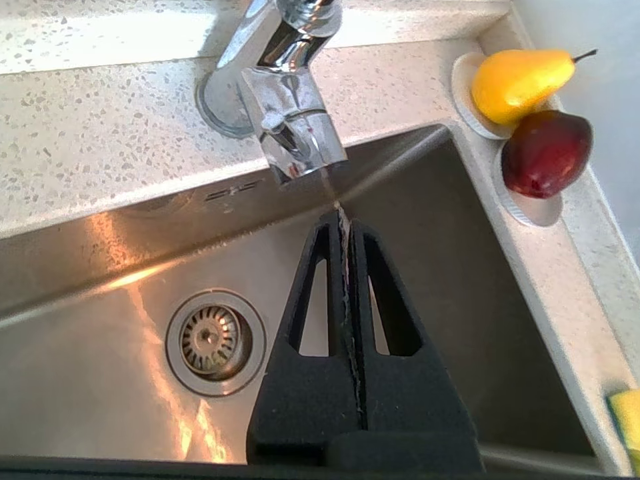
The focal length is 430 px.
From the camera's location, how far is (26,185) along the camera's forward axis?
0.236 meters

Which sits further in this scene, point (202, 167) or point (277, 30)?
point (202, 167)

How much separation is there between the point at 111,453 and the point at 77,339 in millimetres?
117

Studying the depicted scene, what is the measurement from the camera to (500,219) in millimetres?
458

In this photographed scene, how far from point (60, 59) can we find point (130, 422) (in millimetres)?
342

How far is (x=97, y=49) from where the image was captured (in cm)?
26.1

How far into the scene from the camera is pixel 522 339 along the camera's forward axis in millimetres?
478

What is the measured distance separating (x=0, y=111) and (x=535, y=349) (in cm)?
50.7

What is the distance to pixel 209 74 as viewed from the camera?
322 mm

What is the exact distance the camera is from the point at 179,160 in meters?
0.291

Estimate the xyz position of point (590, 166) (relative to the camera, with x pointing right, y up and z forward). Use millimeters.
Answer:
(294, 80, 487)

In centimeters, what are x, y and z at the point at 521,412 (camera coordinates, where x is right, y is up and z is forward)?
(23.0, -19.7, 50.5)

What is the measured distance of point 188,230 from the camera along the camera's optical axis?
1.380 feet

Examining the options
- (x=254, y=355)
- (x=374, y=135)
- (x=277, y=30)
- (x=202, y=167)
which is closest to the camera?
(x=277, y=30)

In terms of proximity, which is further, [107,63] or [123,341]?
[123,341]

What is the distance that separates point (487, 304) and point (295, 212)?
25.8 centimetres

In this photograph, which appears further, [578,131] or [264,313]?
[264,313]

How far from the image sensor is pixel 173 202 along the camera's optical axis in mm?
312

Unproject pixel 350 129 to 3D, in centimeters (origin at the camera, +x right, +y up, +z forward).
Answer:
(2.6, 9.7, 38.2)

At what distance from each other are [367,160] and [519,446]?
380 millimetres

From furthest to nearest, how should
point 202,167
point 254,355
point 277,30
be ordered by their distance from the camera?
point 254,355
point 202,167
point 277,30

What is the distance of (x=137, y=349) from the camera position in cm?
45.2

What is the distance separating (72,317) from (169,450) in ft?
0.557
